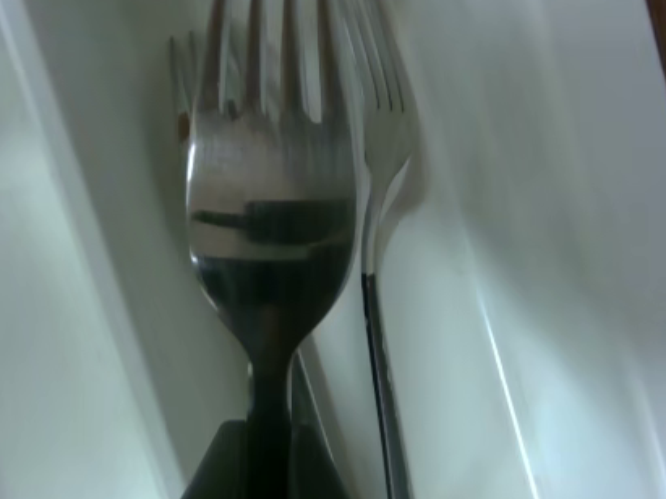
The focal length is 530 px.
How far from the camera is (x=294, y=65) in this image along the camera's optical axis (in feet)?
0.274

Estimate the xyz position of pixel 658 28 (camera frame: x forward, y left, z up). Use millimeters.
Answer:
(168, -95, 65)

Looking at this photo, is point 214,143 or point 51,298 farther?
point 51,298

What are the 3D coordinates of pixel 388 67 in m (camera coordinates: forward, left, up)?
(0.149, -0.015, 0.051)

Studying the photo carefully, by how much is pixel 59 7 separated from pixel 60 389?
4.18 inches

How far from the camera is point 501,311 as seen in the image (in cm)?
15.5

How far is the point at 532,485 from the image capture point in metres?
0.167

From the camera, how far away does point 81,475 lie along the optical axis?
0.495 feet

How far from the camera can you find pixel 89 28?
120 millimetres

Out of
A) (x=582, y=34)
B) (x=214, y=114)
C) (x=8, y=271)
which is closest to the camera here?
(x=214, y=114)

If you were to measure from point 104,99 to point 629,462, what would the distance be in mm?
168

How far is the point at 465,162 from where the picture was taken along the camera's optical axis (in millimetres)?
149

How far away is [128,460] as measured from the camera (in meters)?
0.152

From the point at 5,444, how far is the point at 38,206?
73 millimetres

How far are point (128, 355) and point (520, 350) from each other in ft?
0.361

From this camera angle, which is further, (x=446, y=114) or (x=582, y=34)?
(x=446, y=114)

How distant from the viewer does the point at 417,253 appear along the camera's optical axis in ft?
0.529

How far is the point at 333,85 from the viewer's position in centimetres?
8.5

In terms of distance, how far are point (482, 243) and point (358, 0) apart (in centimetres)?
7.5

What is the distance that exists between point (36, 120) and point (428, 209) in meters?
0.116

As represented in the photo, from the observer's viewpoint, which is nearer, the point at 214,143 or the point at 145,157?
the point at 214,143

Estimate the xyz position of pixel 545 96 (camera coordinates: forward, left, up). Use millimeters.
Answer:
(129, -49, 36)

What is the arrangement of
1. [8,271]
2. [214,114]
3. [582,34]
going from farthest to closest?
[8,271], [582,34], [214,114]
